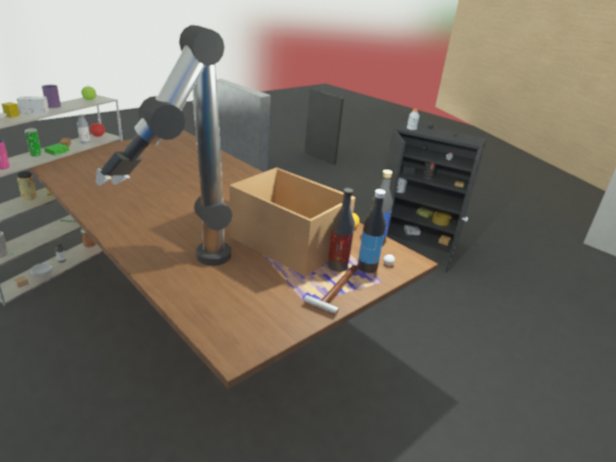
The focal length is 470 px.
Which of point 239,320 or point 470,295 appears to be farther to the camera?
point 470,295

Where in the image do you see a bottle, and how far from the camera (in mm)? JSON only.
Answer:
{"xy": [342, 235], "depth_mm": 1583}

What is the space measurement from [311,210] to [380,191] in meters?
0.364

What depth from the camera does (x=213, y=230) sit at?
158.0 centimetres

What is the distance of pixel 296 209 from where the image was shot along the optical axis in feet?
6.183

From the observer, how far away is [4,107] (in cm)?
212.5

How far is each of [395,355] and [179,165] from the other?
1.446 metres

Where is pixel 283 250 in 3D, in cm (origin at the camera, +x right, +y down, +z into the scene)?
(-8.7, 7.0, 163.8)

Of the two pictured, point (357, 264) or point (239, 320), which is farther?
point (357, 264)

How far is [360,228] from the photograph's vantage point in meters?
1.956

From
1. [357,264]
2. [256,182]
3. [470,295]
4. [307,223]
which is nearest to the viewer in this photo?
[307,223]

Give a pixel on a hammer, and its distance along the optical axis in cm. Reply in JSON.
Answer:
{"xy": [331, 294], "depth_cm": 149.9}

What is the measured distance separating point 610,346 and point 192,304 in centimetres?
217.9

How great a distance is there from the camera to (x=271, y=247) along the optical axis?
1672 millimetres

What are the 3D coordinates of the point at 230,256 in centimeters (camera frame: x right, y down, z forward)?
(-27.9, 9.2, 166.0)

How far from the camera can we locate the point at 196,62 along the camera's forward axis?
50.08 inches

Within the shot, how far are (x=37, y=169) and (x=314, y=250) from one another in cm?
152.4

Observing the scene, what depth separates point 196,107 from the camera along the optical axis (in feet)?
4.497

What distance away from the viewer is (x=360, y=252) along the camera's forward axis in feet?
5.426
